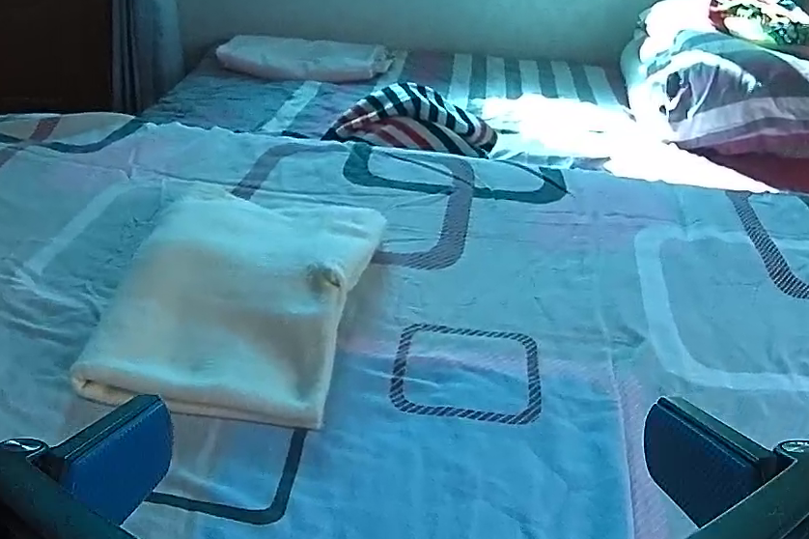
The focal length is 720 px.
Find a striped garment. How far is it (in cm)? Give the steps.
Location: (408, 116)
Edges: (348, 108), (489, 125)
Span in pixels = √((489 − 348)² + (125 − 108)²) = 142 px
Physical span ≈ 28.2 cm
Distance from the camera = focal length × physical span ÷ span in pixels = 720 × 28.2 ÷ 142 = 143.0 cm
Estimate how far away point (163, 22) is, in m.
2.275
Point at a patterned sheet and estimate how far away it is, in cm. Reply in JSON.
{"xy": [520, 317], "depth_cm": 59.6}
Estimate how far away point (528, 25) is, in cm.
228.4
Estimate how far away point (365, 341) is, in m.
0.559
